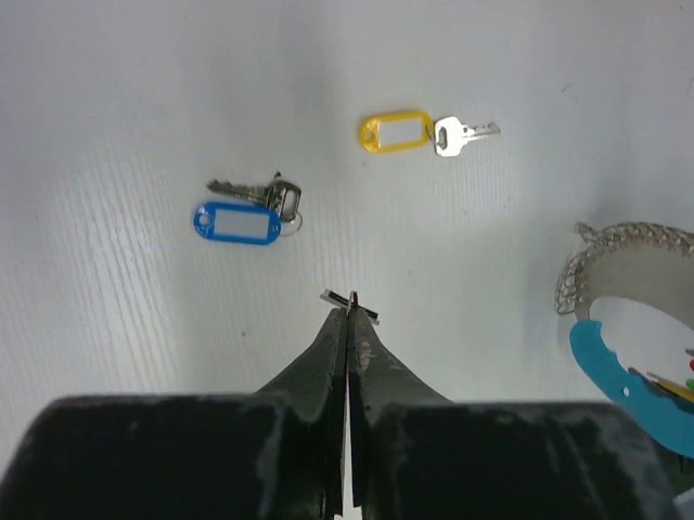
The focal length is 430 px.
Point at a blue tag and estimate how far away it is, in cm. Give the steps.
Location: (218, 221)
Edges: (193, 219), (280, 228)
Span in pixels = √((280 − 193)² + (228 − 219)²) = 87 px
True span ≈ 4.9 cm
Depth = focal length × true span / span in pixels = 430 × 4.9 / 87 = 24.2 cm
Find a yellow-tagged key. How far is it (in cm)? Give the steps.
Location: (388, 132)
Edges: (359, 137), (432, 127)
Span in pixels = √((432 − 359)² + (137 − 127)²) = 74 px
True span ≈ 4.8 cm
Depth = focal length × true span / span in pixels = 430 × 4.8 / 74 = 27.9 cm
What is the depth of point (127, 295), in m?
0.23
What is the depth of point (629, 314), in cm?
38.5
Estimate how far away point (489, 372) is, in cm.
33.8
